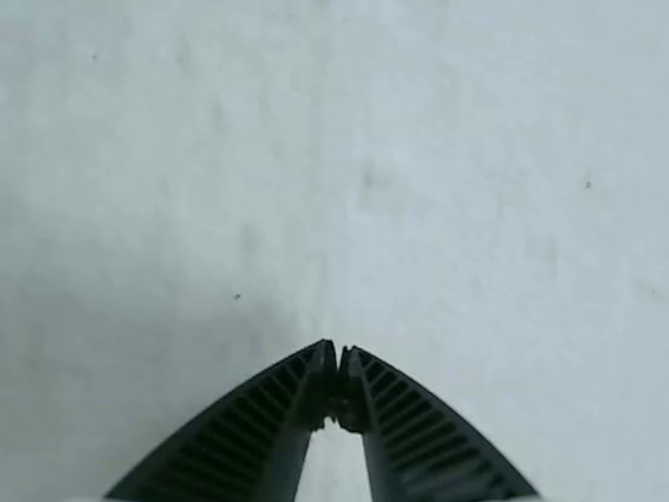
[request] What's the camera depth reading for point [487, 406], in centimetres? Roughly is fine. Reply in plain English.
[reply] Point [487, 406] sits about 17 cm away.
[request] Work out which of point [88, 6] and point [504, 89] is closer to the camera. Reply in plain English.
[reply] Point [88, 6] is the nearer one.
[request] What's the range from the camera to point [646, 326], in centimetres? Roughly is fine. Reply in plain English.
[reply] Approximately 20 cm.
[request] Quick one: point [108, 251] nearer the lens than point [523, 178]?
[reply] yep
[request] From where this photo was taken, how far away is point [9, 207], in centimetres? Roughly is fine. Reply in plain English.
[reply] 13 cm or so.
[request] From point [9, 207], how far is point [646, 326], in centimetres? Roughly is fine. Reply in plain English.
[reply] 21 cm
